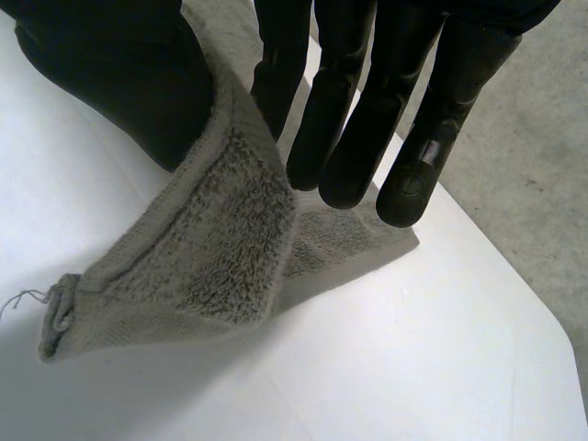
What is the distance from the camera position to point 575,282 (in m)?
0.572

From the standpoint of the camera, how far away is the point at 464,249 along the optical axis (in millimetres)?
530

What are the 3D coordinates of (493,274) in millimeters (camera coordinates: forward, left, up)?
(538, -304, -85)

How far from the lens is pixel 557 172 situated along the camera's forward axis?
0.546 metres

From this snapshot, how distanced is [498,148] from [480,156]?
28 mm

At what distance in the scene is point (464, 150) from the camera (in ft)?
1.985

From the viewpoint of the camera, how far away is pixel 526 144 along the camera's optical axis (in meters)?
0.557

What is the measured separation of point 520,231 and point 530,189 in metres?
0.070

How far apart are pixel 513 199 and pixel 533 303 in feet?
0.548

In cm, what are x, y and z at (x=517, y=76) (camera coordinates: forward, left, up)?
(54.0, -34.2, 21.2)

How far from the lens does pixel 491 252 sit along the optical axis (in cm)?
58.4

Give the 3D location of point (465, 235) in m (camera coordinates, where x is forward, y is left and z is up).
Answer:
(0.558, -0.270, -0.028)

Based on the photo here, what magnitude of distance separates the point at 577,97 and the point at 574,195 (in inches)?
5.59

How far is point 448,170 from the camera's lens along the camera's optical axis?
0.627 metres

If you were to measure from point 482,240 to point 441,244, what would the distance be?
0.479 ft

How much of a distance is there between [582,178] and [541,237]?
10.5 cm

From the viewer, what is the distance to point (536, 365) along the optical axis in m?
0.452

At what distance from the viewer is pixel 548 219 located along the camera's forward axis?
569mm
